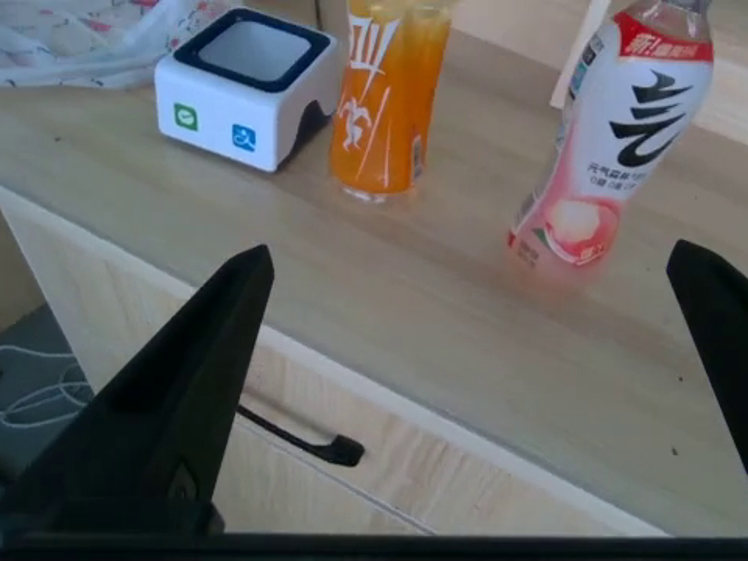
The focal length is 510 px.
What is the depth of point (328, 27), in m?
0.570
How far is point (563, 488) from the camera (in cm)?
26.8
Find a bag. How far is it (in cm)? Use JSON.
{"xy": [91, 44], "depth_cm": 44.3}
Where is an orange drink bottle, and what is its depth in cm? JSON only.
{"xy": [399, 28], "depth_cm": 27.9}
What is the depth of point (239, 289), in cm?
10.1
